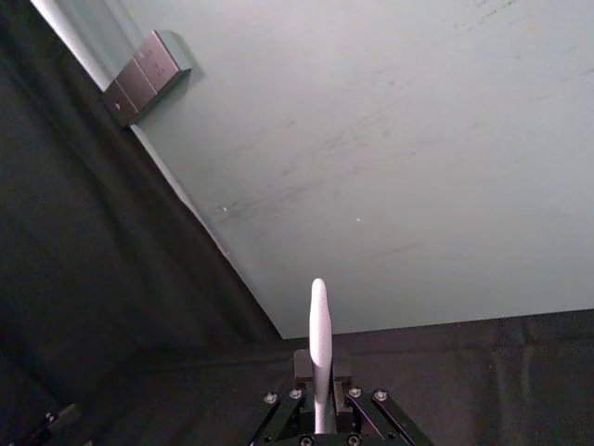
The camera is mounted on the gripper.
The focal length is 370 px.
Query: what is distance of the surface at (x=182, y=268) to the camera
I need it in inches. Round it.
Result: ~38 in
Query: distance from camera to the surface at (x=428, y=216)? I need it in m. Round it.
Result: ~0.70 m
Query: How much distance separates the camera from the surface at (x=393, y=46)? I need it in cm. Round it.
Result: ~58 cm
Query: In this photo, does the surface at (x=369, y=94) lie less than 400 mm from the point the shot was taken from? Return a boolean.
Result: false
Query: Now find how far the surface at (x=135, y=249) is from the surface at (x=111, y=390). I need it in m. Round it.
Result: ~0.33 m
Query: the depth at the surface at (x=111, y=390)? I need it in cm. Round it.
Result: ~78 cm
